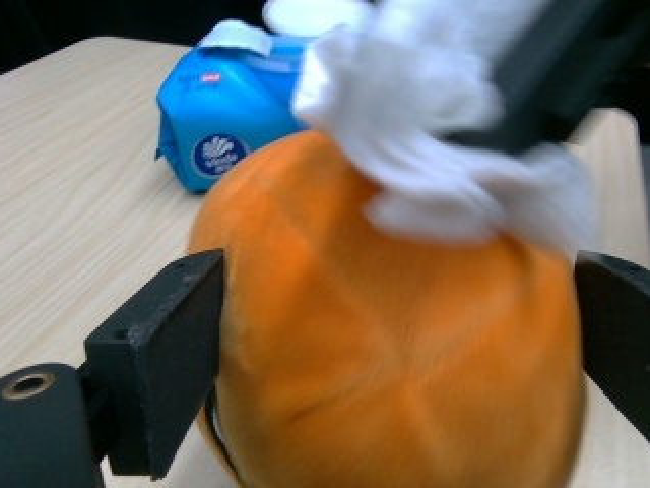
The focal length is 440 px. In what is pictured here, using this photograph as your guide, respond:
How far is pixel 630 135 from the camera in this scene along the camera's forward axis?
1.079 ft

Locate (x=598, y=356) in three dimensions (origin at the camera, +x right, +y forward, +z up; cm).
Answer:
(5.6, 8.6, -2.3)

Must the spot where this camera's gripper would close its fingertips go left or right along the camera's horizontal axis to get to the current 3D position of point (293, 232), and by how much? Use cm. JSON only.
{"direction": "left", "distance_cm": 2.4}

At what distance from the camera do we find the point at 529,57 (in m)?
0.07

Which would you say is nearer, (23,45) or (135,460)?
(135,460)

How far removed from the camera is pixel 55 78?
1.525 feet

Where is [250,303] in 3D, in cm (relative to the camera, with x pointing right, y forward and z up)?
(-1.4, 8.4, -1.1)

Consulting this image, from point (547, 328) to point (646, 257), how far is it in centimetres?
21.5

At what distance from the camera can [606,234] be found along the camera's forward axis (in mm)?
253

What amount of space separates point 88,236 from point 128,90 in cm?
21.0

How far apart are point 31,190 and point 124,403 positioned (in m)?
0.32

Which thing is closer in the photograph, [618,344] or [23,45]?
[618,344]

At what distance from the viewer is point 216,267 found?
0.09 meters

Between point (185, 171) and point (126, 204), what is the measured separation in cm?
5.0

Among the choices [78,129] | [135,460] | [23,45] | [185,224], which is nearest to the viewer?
[135,460]

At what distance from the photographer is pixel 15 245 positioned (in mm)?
283

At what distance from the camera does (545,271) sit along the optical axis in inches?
3.21

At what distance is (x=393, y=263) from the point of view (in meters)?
0.08

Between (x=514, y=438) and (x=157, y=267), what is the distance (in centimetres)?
22.6

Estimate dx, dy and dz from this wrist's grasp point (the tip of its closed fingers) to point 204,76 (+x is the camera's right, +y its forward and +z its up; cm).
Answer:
(-9.1, 16.0, 10.9)

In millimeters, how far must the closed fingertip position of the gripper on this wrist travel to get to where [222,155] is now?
196

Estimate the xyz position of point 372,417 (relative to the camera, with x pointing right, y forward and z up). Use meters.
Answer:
(0.008, 0.073, -0.029)

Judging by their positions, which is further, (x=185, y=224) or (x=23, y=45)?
(x=23, y=45)

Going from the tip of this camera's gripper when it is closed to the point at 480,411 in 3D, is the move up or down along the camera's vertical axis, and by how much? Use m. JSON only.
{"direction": "down", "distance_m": 0.025}

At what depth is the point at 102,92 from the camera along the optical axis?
1.426ft

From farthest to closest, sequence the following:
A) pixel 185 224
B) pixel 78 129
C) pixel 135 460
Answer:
1. pixel 78 129
2. pixel 185 224
3. pixel 135 460

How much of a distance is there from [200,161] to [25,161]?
0.543ft
